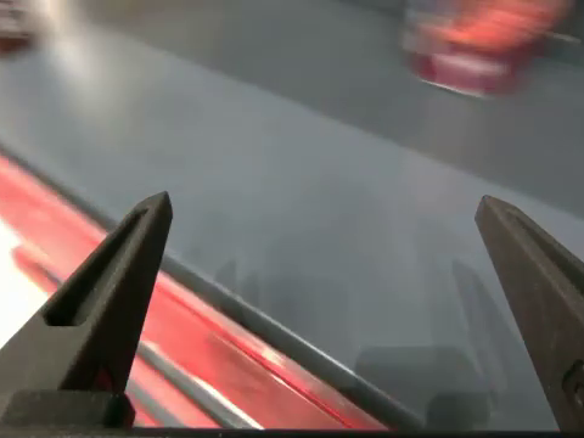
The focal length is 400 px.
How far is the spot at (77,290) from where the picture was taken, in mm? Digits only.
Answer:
84
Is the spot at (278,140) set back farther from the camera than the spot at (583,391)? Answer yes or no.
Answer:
Yes.
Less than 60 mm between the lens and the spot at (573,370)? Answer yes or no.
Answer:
No.
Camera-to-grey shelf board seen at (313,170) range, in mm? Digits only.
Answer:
220
